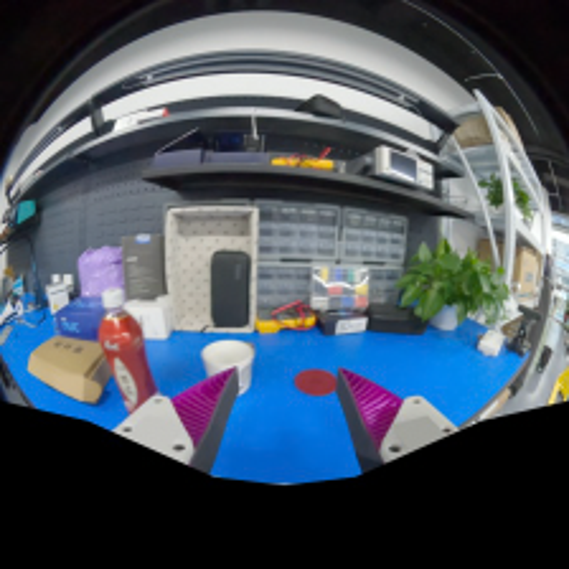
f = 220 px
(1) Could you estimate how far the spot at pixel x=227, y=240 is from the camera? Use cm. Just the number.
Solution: 63.5
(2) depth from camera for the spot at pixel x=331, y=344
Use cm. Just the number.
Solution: 58.1
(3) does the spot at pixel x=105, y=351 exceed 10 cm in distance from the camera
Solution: yes
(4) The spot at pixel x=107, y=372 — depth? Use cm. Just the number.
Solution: 32.5
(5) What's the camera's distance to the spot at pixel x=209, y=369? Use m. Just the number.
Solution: 0.337
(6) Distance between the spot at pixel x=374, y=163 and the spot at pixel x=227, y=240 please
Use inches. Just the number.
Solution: 19.0
